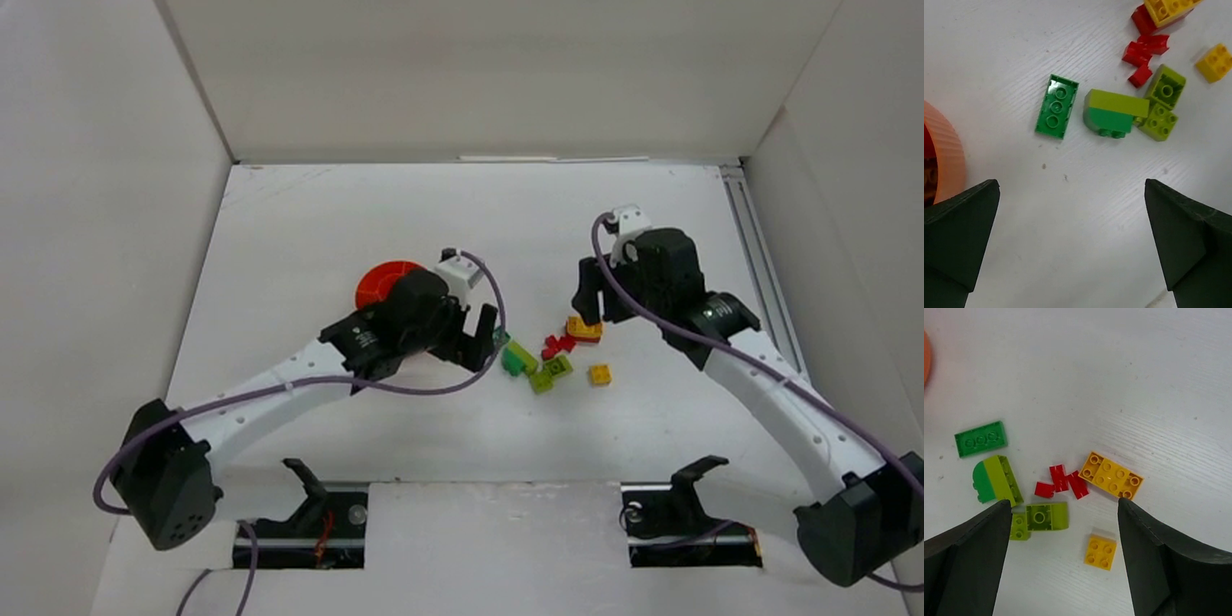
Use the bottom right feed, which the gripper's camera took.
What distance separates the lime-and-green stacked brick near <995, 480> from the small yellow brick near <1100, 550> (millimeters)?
145 mm

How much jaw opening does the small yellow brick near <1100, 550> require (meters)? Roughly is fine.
0.03 m

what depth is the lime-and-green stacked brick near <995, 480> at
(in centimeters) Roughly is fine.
31 cm

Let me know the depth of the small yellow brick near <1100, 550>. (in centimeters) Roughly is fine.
30 cm

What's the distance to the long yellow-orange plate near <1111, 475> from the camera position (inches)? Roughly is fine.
11 in

